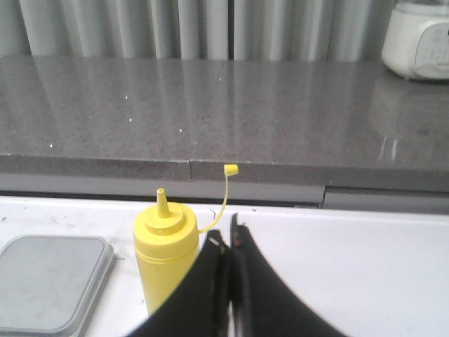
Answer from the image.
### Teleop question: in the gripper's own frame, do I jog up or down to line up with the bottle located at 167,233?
The gripper should go down.

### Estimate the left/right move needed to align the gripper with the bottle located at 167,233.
Something like 5.3 centimeters left.

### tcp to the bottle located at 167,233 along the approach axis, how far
16.8 centimeters along the approach axis.

